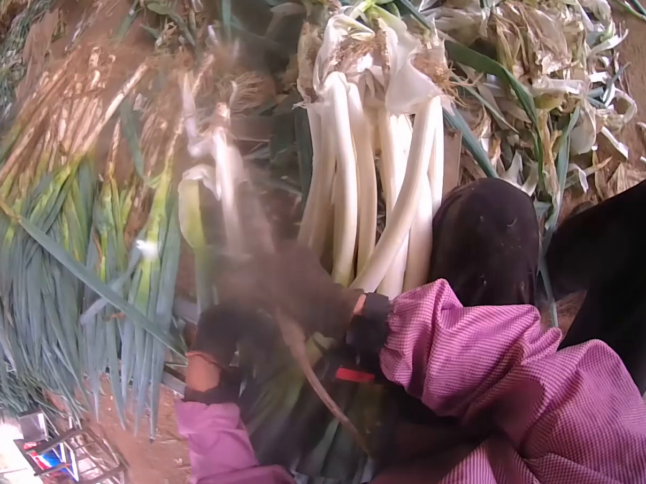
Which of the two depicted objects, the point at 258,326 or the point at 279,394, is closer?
the point at 279,394

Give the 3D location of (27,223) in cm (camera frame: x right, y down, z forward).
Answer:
(-61.9, -2.2, 48.5)

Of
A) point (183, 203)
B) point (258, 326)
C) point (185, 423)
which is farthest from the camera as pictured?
point (183, 203)

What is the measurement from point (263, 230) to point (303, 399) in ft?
0.713

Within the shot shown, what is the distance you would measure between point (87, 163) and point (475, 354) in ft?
2.574

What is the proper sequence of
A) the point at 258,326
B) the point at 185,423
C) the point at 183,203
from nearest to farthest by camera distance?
the point at 185,423 → the point at 258,326 → the point at 183,203

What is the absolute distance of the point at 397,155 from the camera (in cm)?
38.6

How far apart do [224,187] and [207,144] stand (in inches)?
3.35

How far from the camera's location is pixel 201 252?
52.0cm

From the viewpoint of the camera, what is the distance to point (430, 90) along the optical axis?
28.8 centimetres

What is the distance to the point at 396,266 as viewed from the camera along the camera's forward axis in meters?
0.352

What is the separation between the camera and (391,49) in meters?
0.351

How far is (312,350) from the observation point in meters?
0.347

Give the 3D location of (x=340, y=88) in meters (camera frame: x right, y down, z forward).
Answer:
(0.025, -0.172, 0.344)

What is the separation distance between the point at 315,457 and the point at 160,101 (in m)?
0.640

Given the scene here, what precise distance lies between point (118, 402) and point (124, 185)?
52.6 centimetres

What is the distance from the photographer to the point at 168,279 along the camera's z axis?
1.737ft

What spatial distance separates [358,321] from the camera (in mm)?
303

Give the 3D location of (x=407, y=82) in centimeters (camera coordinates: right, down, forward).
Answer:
(9.1, -15.6, 29.5)

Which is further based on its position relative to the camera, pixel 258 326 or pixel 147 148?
pixel 147 148

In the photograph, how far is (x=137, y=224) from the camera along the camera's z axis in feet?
1.867

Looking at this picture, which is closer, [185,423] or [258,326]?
[185,423]

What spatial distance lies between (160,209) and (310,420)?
1.383ft
